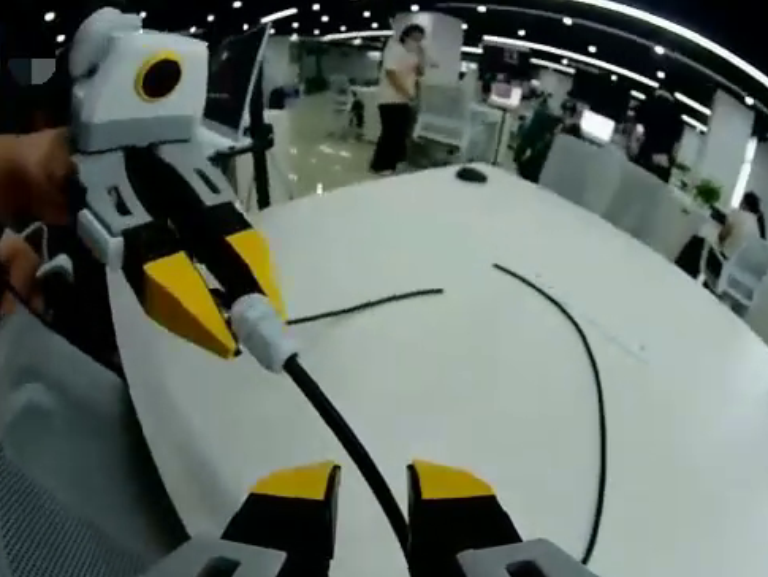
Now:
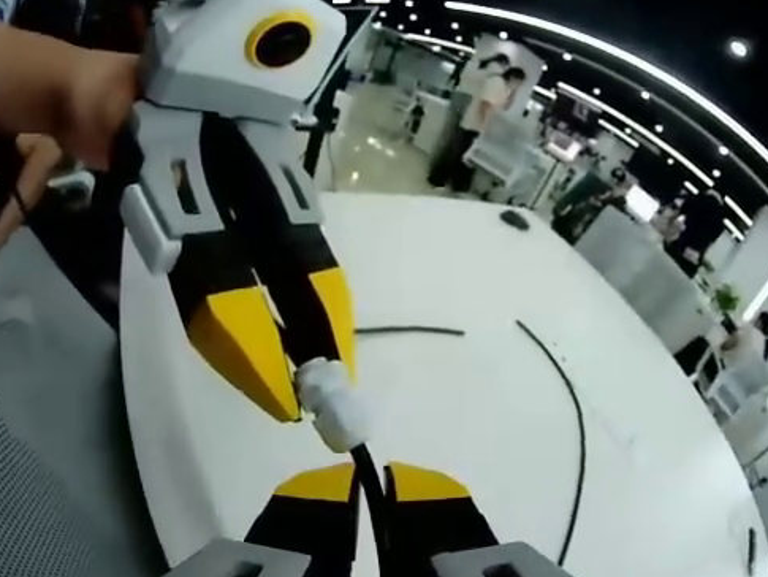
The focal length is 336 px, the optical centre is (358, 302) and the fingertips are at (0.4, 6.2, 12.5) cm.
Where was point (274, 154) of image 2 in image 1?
[187, 162]
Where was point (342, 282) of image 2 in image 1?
[261, 241]
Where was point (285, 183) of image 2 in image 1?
[199, 180]
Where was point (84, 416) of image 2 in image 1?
[108, 450]
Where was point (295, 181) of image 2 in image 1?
[207, 177]
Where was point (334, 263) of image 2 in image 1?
[248, 226]
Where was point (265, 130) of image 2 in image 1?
[175, 147]
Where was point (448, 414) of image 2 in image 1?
[444, 366]
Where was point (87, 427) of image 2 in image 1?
[113, 461]
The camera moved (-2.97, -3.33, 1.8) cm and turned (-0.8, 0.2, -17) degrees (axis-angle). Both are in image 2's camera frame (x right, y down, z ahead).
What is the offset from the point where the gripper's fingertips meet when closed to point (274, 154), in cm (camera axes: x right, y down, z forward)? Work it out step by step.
Match in image 1: (187, 162)
Lens distortion: too large to triangulate
Estimated depth: about 13.5 cm
Right of the camera: about -3.7 cm
Down from the camera: about -6.5 cm
From the fingertips = (right, down, depth) - fingertips = (-3.7, -6.5, 13.5) - (0.4, 6.2, 12.5) = (-4.1, -12.7, 1.0) cm
Would the fingertips close on that exact spot? no
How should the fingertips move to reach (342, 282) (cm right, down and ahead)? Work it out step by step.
Match in image 1: (261, 241)
Lens distortion: small
With the camera's turn undone = (261, 241) rotated by (0.8, -0.2, 17) degrees = (282, 210)
Parallax in y = 210 - 282 = -72 px
Pixels from centre = 210 - 302 = -92 px
Depth = (focal length * move down - pixels from centre * move ahead) / parallax = (336 * (-3.33) - (-92) * 1.8) / (-72) = (-1118.88 - (-165.6)) / (-72) = -953.28 / (-72) = 13.2 cm
Right of the camera = (x - centre x) * depth / focal length = (342 - 358) * 13.2 / 336 = -0.6 cm
Down from the camera = (y - centre y) * depth / focal length = (282 - 302) * 13.2 / 336 = -0.8 cm
From the fingertips = (right, down, depth) - fingertips = (-0.6, -0.8, 13.2) - (0.4, 6.2, 12.5) = (-1.0, -7.0, 0.7) cm
Would the fingertips close on that exact spot? no
